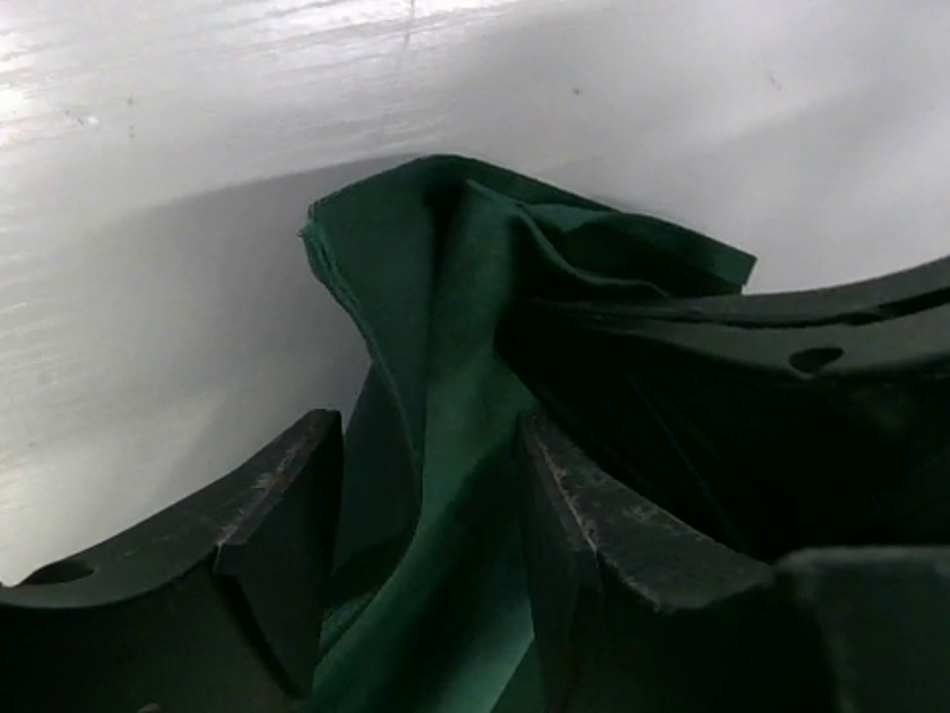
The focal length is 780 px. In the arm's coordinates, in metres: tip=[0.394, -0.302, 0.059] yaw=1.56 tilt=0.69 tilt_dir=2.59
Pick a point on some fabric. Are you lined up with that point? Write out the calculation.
Fabric: pixel (423, 706)
Going straight down, the gripper lands at: (391, 389)
Offset right in the picture ≈ 0.007 m
Offset up in the picture ≈ -0.094 m
Picture right, in the arm's axes = (cos(yaw), sin(yaw)) = (cos(1.56), sin(1.56)) = (0.011, 1.000)
Picture up, in the arm's axes = (-sin(yaw), cos(yaw)) = (-1.000, 0.011)
Move = offset right · picture right + offset up · picture up = 0.007 · (0.011, 1.000) + (-0.094) · (-1.000, 0.011) = (0.094, 0.006) m
Target = tip + move = (0.394, -0.302) + (0.094, 0.006) = (0.488, -0.296) m
Distance to move = √(0.094² + 0.006²) = 0.094 m
Lined up (within 0.02 m)? 0.094 ≥ 0.02, so no
